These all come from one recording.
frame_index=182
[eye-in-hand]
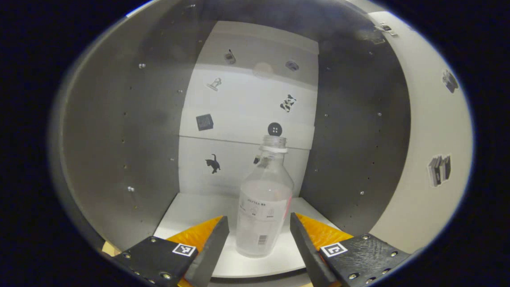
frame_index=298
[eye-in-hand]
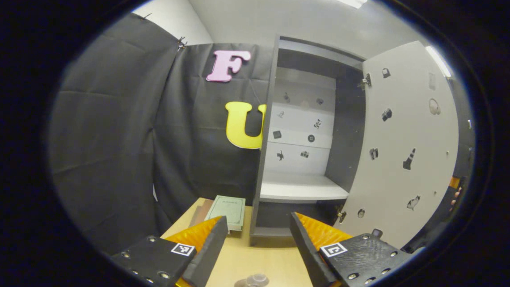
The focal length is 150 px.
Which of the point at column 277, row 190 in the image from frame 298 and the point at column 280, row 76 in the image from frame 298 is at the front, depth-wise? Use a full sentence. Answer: That's the point at column 277, row 190 in the image from frame 298.
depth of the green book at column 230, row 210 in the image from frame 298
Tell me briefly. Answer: I'd say 66 cm.
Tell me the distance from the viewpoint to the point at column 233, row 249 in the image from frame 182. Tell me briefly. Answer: 18 cm.
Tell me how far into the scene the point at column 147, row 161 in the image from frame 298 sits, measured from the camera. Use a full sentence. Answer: The camera is 77 cm from the point at column 147, row 161 in the image from frame 298.
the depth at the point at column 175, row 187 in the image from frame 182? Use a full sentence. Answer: The camera is 32 cm from the point at column 175, row 187 in the image from frame 182.
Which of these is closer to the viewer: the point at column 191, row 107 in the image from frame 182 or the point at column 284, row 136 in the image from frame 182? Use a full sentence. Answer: The point at column 191, row 107 in the image from frame 182 is nearer the lens.
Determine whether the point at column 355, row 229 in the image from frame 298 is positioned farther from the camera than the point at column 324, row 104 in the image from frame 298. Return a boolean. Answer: False
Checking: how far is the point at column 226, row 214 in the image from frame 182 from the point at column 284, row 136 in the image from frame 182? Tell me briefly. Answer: Just about 27 cm.
